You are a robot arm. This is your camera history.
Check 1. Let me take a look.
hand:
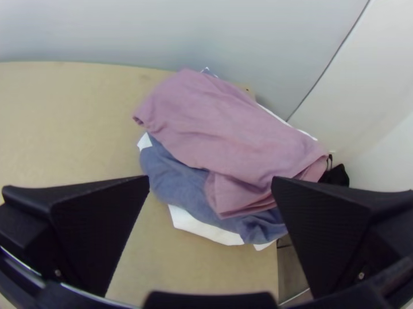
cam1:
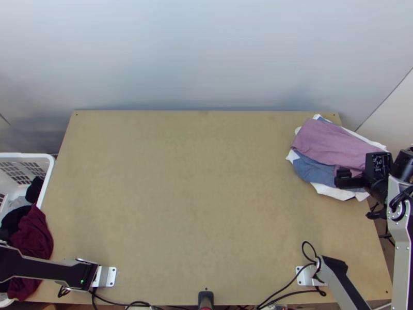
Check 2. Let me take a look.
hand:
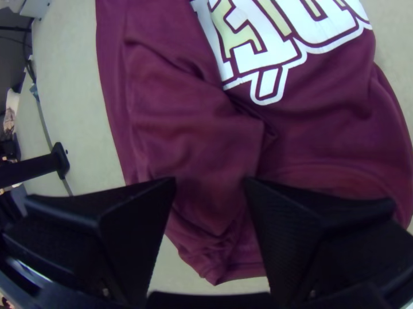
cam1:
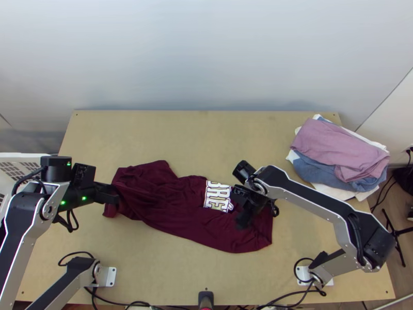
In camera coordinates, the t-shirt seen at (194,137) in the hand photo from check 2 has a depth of 10 cm.
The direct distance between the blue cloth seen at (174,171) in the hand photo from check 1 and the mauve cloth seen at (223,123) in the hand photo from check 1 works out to 11 cm.
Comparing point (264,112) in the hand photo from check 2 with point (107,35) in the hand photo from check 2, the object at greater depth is point (107,35) in the hand photo from check 2.
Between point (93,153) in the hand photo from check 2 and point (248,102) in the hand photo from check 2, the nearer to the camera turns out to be point (248,102) in the hand photo from check 2.
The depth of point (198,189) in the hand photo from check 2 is 12 cm.
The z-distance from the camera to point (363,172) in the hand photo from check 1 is 124 cm.
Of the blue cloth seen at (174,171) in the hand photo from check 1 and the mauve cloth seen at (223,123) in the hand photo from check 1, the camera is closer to the mauve cloth.
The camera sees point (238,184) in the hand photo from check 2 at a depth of 11 cm.
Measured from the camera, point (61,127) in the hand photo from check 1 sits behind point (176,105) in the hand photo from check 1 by 6 cm.
